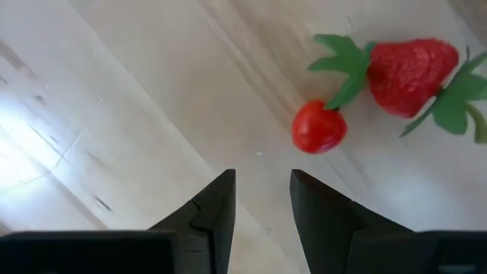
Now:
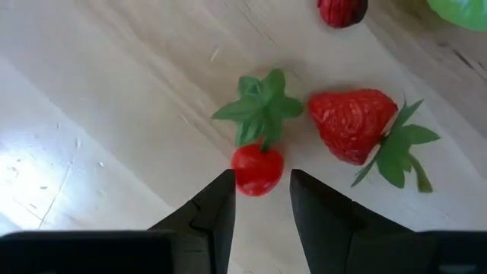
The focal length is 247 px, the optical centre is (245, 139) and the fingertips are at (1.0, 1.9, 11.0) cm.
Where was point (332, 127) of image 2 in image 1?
[389, 74]
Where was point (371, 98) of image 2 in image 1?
[439, 45]
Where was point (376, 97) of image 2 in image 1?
[443, 45]
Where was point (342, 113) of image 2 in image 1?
[405, 58]
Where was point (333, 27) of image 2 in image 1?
out of view
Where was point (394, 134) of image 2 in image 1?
[453, 87]
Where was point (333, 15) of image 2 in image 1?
out of view
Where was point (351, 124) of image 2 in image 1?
[412, 70]
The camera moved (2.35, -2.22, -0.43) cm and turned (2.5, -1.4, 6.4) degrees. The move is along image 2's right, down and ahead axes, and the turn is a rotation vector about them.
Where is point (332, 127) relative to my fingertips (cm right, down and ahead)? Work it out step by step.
In image 1: (389, 74)
Lens distortion: small
With the camera's turn undone = (389, 74) rotated by (-2.5, 1.4, -6.4) degrees = (388, 69)
Parallax in y = 69 − 127 = -58 px
Pixels from centre = 69 − 139 = -70 px
Depth = (focal length × move down − pixels from centre × move ahead) / parallax = (247 × (-2.22) − (-70) × (-0.43)) / (-58) = (-548.34 − 30.1) / (-58) = -578.44 / (-58) = 10.0 cm
Right of the camera = (x − centre x) × depth / focal length = (332 − 245) × 10.0 / 247 = 3.5 cm
Down from the camera = (y − centre y) × depth / focal length = (127 − 139) × 10.0 / 247 = -0.5 cm
Offset = (right, down, depth) − fingertips = (3.5, -0.5, 10.0) − (1.0, 1.9, 11.0) = (2.5, -2.4, -1.0) cm
Is that point where the fingertips would close? no
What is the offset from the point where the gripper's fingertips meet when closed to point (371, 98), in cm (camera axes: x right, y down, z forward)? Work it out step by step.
In image 1: (439, 45)
Lens distortion: small
With the camera's turn undone = (439, 45) rotated by (-2.5, 1.4, -6.4) degrees = (434, 34)
Parallax in y = 34 − 98 = -64 px
Pixels from centre = 34 − 139 = -105 px
Depth = (focal length × move down − pixels from centre × move ahead) / parallax = (247 × (-2.22) − (-105) × (-0.43)) / (-64) = (-548.34 − 45.15) / (-64) = -593.49 / (-64) = 9.3 cm
Right of the camera = (x − centre x) × depth / focal length = (371 − 245) × 9.3 / 247 = 4.7 cm
Down from the camera = (y − centre y) × depth / focal length = (98 − 139) × 9.3 / 247 = -1.5 cm
Offset = (right, down, depth) − fingertips = (4.7, -1.5, 9.3) − (1.0, 1.9, 11.0) = (3.7, -3.4, -1.7) cm
Is that point where the fingertips would close? no
